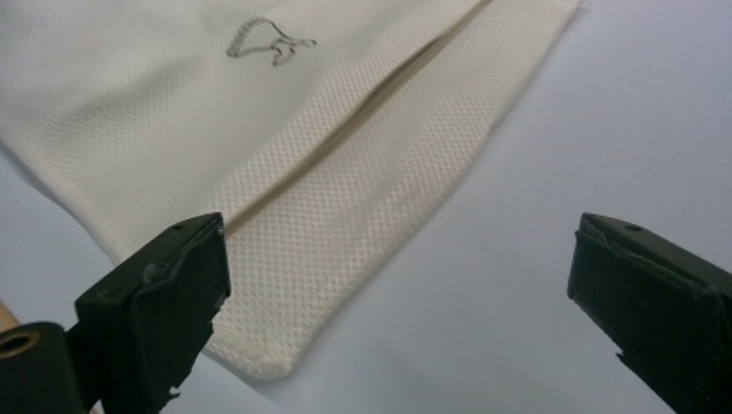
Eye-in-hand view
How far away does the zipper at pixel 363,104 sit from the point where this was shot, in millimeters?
Around 247 mm.
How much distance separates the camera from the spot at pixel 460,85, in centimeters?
Looks like 25.0 cm.
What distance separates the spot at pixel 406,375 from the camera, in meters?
Approximately 0.154 m.
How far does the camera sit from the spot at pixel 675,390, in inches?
Roughly 2.7 in from the viewpoint.
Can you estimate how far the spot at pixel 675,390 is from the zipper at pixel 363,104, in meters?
The distance is about 0.213 m.
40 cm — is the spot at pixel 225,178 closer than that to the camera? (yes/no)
yes
